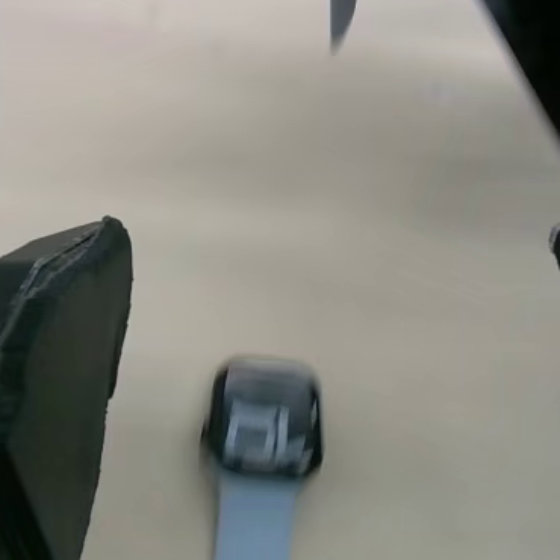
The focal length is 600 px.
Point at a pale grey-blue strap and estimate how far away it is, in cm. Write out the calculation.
Pixel: (256, 507)
Opposite edges: (217, 516), (292, 520)
Apparent span = sqrt((292 - 217)^2 + (520 - 516)^2) = 75 px
Physical span ≈ 2.1 cm
Depth = focal length * physical span / apparent span = 600 * 2.1 / 75 = 16.8 cm
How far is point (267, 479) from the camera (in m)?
0.177
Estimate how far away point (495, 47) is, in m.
0.469
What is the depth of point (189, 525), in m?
0.165
